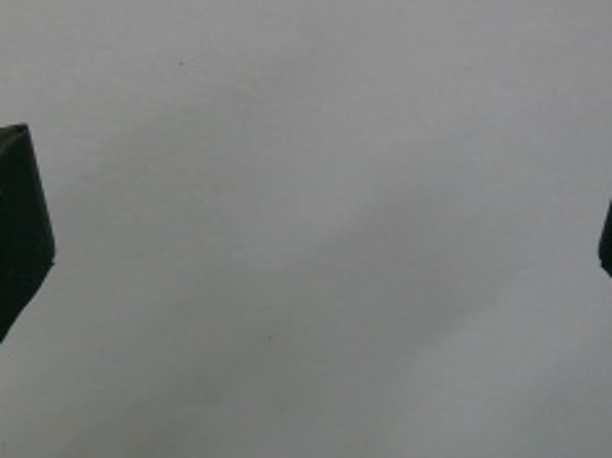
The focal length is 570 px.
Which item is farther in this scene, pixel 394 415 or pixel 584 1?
pixel 584 1

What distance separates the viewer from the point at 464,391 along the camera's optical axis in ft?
0.510

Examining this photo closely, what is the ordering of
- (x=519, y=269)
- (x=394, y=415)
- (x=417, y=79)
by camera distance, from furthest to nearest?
(x=417, y=79), (x=519, y=269), (x=394, y=415)

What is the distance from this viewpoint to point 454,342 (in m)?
0.161

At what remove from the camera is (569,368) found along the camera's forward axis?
16.1 centimetres

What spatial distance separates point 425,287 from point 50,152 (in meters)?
0.123

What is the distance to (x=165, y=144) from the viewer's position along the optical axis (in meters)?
0.180

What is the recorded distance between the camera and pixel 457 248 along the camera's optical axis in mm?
174

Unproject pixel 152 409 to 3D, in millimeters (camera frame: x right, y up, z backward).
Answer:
(-39, -46, -146)

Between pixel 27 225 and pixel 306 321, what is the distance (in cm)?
9.1

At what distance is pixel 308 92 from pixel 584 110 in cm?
9.9

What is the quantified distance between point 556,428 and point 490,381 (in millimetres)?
20

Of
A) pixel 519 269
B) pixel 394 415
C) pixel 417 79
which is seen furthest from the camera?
pixel 417 79

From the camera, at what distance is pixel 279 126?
187 millimetres

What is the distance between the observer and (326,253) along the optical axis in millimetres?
169

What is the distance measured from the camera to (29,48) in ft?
0.629

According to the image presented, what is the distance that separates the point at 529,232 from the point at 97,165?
13.7cm

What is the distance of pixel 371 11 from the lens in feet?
0.697

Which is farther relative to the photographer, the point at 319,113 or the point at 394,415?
the point at 319,113

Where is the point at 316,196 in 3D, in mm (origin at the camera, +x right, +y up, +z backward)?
(3, 10, -177)

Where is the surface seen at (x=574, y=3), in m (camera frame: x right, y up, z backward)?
(0.108, 0.090, -0.223)

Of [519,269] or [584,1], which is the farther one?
[584,1]

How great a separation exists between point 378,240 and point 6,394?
0.110 meters
